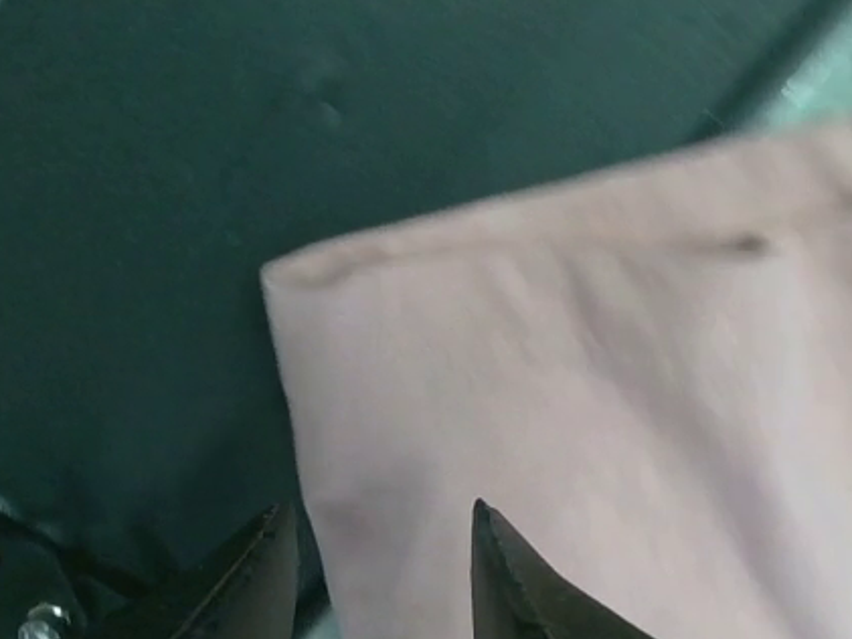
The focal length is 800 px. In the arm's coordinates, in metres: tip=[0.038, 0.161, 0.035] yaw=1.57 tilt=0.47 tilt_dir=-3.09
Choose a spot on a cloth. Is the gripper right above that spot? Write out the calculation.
Cloth: pixel (731, 367)
Spot straight below the gripper: (387, 463)
Offset right in the picture ≈ 0.072 m
Offset up in the picture ≈ 0.022 m
Picture right, in the arm's axes = (cos(yaw), sin(yaw)) = (cos(1.57), sin(1.57)) = (0.001, 1.000)
Picture up, in the arm's axes = (-sin(yaw), cos(yaw)) = (-1.000, 0.001)
Move = offset right · picture right + offset up · picture up = 0.072 · (0.001, 1.000) + 0.022 · (-1.000, 0.001) = (-0.022, 0.072) m
Target = tip + move = (0.038, 0.161) + (-0.022, 0.072) = (0.016, 0.233) m
Length of the move = √((-0.022)² + 0.072²) = 0.075 m
Lined up (within 0.02 m)? 0.075 ≥ 0.02, so no
